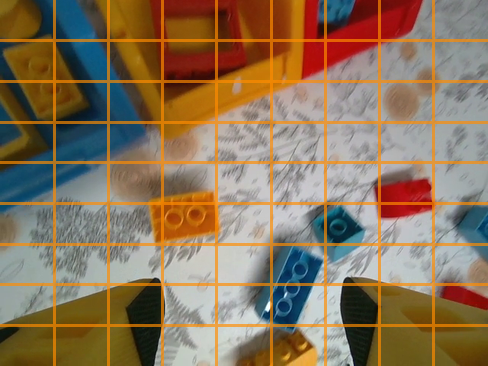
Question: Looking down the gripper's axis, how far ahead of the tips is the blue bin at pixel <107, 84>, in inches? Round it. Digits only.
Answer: 3

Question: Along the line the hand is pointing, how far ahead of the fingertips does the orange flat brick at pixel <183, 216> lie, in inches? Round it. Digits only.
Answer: 4

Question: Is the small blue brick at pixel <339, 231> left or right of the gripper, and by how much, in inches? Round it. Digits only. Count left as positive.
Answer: -3

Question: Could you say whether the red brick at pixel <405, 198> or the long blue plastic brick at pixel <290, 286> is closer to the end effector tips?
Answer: long blue plastic brick

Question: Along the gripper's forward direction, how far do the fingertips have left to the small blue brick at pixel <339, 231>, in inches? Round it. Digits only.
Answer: 6

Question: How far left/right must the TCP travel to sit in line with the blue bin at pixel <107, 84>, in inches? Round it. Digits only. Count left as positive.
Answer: +3

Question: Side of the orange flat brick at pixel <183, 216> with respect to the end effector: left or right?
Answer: left

